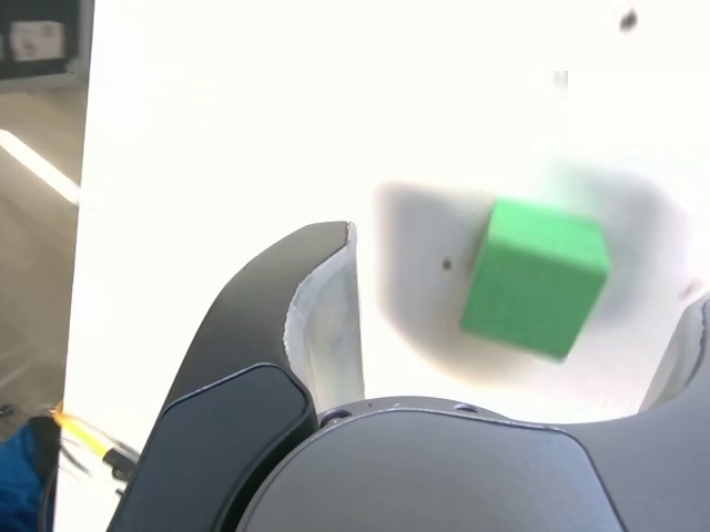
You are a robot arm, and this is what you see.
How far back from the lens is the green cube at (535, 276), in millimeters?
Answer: 148 mm
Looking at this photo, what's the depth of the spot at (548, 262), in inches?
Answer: 5.7 in
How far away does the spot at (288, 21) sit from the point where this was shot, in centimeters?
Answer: 17.2 cm
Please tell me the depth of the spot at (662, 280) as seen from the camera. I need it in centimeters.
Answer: 16.8 cm
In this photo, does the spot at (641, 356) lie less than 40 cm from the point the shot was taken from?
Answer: yes
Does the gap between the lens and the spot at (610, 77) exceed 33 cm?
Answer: no
